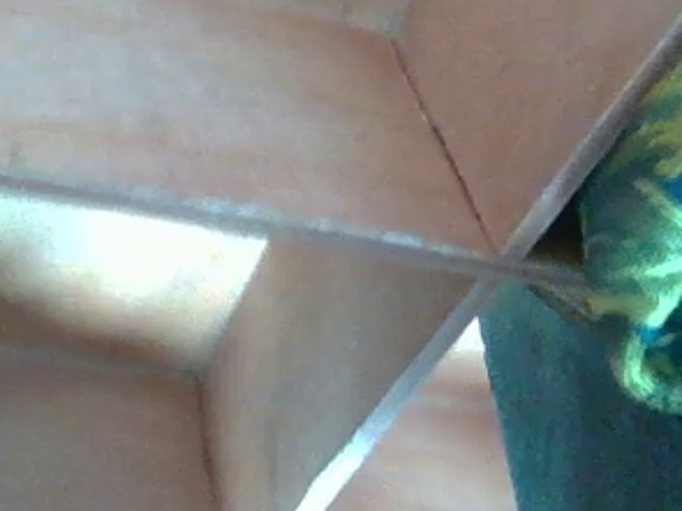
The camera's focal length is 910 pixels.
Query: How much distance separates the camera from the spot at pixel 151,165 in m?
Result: 0.087
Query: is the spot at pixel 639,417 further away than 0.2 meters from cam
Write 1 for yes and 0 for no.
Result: 0
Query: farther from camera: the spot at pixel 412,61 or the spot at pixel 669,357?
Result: spot at pixel 412,61
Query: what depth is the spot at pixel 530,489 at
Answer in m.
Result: 0.132
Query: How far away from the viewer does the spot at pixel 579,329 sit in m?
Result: 0.115
